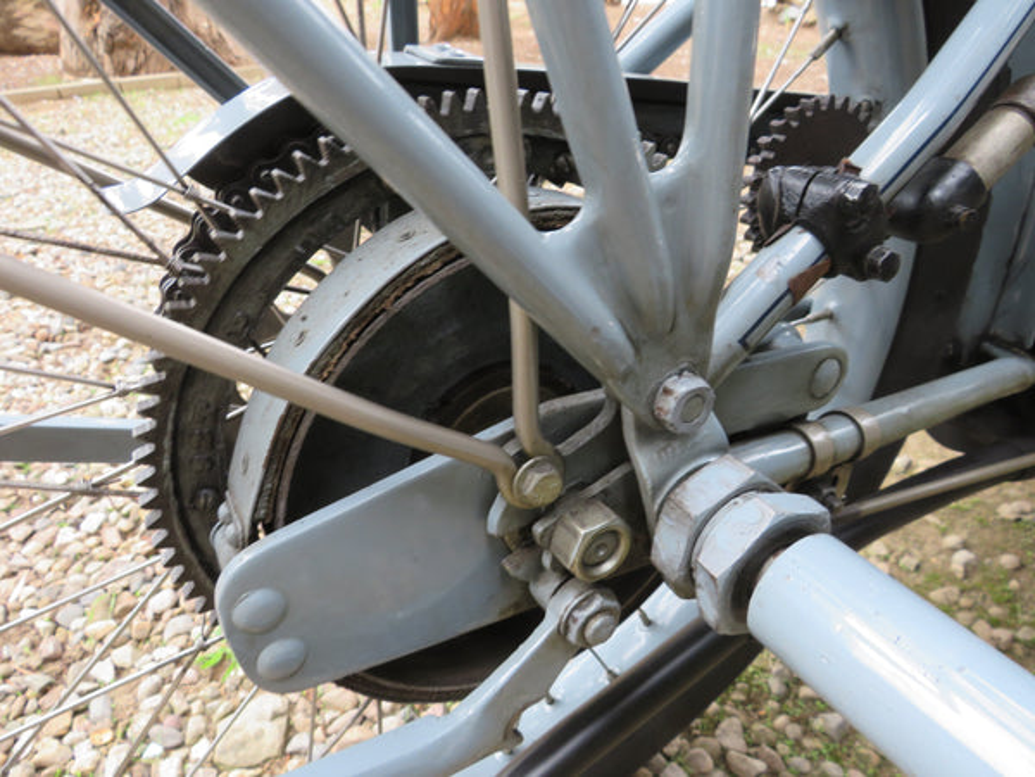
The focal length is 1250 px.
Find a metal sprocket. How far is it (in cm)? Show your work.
Position in the image: (250, 292)
Opposite edges: (152, 525), (447, 90)
Apparent span = √((447 − 152)² + (525 − 90)²) = 526 px
Actual span ≈ 18.0 cm
Depth = focal length × actual span ÷ apparent span = 1250 × 18.0 ÷ 526 = 42.8 cm
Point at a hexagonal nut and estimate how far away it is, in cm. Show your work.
Position in the image: (696, 517)
Opposite edges: (659, 570), (735, 460)
Apparent span = √((735 − 659)² + (570 − 460)²) = 134 px
Actual span ≈ 4.2 cm
Depth = focal length × actual span ÷ apparent span = 1250 × 4.2 ÷ 134 = 39.2 cm
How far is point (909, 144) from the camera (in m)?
0.415
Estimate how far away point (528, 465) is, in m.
0.391
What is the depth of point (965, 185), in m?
0.414
